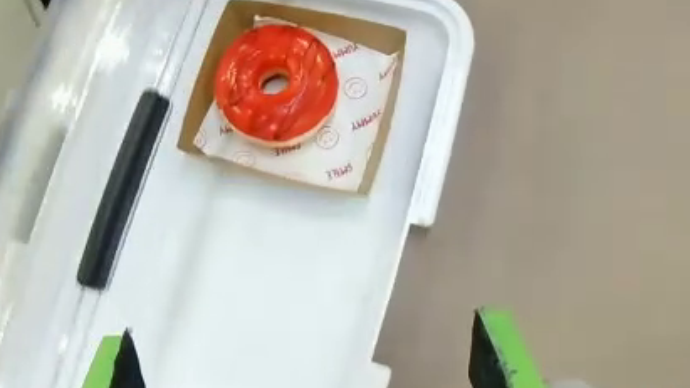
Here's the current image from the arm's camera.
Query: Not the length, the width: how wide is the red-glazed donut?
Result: Looks like 3.5 in.
